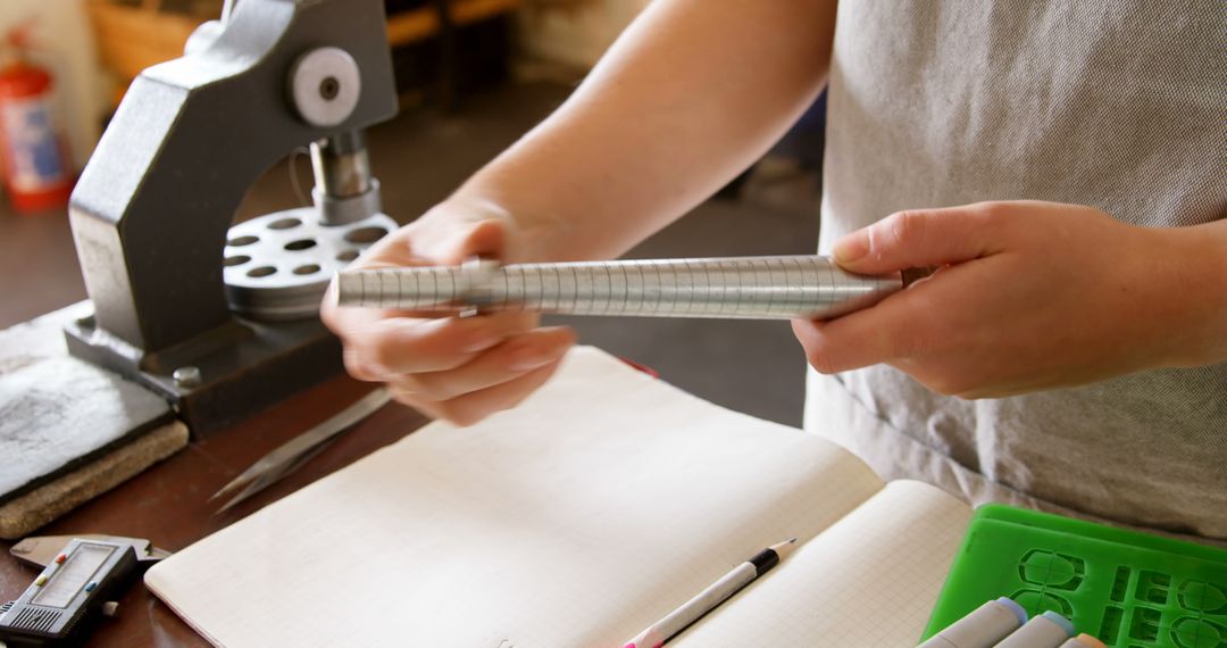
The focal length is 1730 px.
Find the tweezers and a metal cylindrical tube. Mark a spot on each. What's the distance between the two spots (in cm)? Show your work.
Tweezers: at (298, 449), depth ≈ 101.5 cm
Metal cylindrical tube: at (632, 287), depth ≈ 80.7 cm
Gap in the image plane ≈ 21.4 cm
Depth gap = 101.5 - 80.7 = 20.8 cm
Straight-line distance = √(gap in the image plane² + depth gap²) = √(21.4² + 20.8²) = 29.8 cm
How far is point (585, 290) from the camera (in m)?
0.806
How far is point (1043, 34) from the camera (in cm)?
91.2
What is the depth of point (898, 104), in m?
0.995
